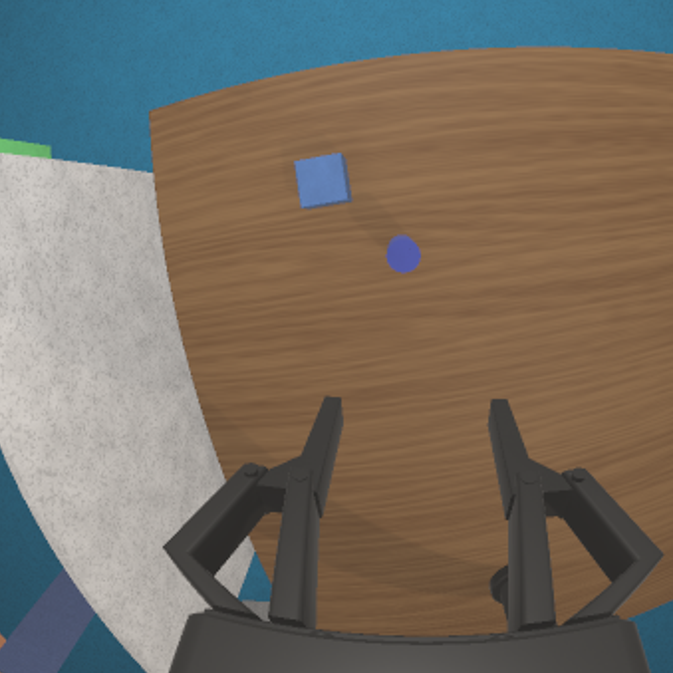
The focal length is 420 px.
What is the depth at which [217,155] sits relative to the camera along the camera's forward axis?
16.69 inches

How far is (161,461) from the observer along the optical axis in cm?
77.1

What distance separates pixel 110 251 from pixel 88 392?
0.253 m

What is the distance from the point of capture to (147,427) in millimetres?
748

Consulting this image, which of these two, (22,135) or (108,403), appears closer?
(108,403)

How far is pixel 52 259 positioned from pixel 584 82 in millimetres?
751

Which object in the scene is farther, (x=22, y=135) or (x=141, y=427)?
(x=22, y=135)

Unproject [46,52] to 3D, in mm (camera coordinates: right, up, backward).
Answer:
(-1237, 1041, -1152)

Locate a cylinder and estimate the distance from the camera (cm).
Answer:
[403, 253], 35.0 cm

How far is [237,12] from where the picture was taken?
1045mm

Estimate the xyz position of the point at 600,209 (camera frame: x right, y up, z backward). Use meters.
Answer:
(0.288, 0.135, -0.383)

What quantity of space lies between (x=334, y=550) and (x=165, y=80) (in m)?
1.380

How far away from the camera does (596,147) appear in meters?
0.364

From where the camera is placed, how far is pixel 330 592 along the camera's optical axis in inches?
22.91

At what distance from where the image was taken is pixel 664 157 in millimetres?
351

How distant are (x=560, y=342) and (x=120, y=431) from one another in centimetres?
69.0

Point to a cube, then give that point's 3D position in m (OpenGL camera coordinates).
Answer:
(322,181), at (-0.016, 0.142, -0.374)

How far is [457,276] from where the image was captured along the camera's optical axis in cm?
42.6
